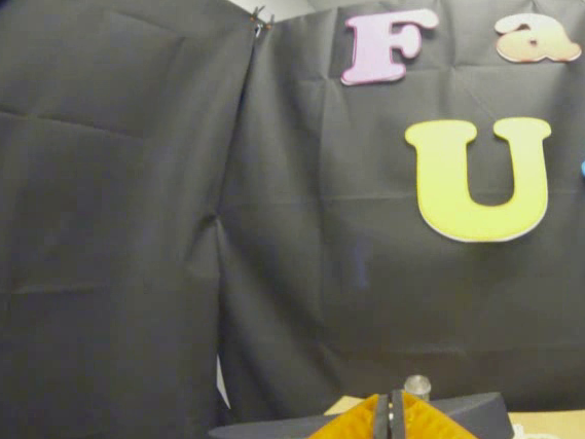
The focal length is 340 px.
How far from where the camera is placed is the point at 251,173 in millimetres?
985

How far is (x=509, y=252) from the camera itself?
588 millimetres

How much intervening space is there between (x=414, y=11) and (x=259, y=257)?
1065mm

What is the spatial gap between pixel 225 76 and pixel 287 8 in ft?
6.34

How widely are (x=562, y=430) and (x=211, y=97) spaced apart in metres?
1.42

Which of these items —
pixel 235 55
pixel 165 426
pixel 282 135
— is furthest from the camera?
pixel 235 55

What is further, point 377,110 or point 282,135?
point 282,135

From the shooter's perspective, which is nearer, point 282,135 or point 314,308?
point 314,308

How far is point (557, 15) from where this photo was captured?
60.7cm

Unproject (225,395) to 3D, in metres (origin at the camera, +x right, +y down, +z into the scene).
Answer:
(-0.275, 0.662, 0.971)

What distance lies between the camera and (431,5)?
862 millimetres

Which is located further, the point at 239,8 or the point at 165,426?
the point at 239,8

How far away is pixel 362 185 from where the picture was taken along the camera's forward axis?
2.653 ft

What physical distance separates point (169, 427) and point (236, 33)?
1.53m

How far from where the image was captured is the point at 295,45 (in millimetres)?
1090

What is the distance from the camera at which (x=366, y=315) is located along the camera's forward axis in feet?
2.42

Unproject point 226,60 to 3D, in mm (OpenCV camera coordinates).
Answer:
(-291, -670, 1097)

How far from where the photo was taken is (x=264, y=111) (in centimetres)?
102.7

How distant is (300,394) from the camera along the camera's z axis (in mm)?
837

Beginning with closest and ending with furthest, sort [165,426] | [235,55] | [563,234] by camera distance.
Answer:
[563,234] < [165,426] < [235,55]

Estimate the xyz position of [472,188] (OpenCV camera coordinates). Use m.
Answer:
(0.407, -0.087, 0.668)

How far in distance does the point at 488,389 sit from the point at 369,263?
45.9 cm

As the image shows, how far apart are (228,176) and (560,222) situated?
0.94 m
